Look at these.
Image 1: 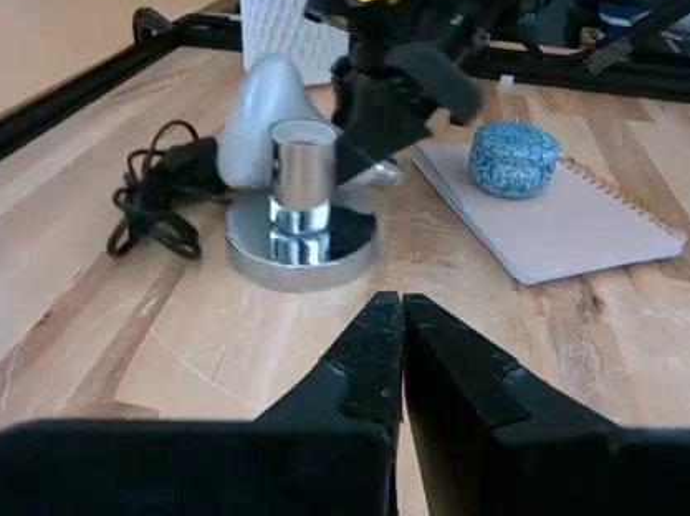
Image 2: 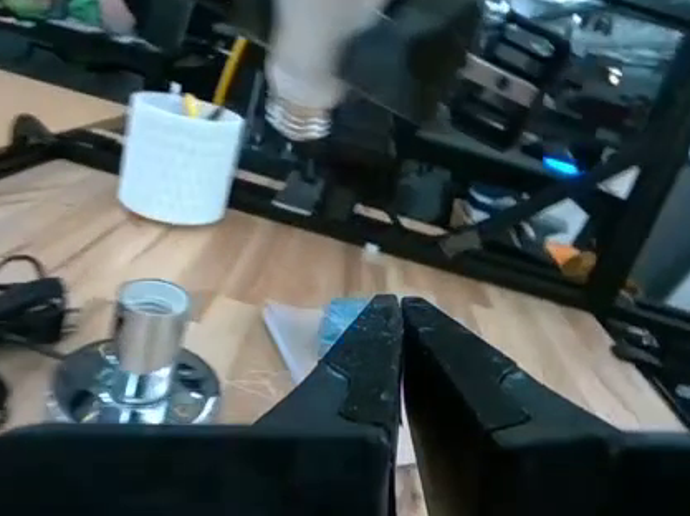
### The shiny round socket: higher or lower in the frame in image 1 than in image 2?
higher

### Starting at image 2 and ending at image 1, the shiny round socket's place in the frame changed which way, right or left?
right

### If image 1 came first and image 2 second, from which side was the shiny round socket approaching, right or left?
right

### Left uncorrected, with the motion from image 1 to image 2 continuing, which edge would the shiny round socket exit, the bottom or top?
bottom

